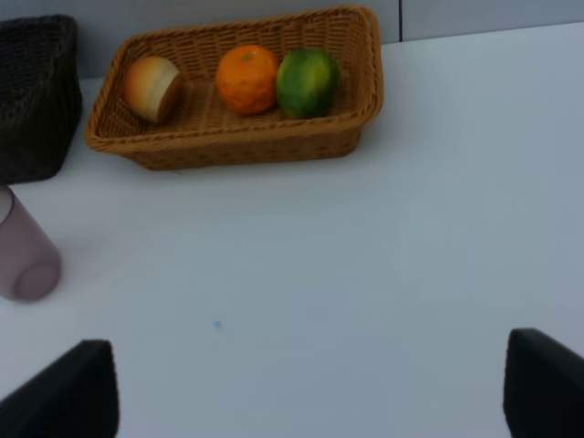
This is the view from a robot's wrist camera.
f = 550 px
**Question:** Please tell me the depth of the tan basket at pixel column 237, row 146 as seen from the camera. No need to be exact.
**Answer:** About 55 cm from the camera.

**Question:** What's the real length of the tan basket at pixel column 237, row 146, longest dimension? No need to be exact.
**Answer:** Roughly 31 cm.

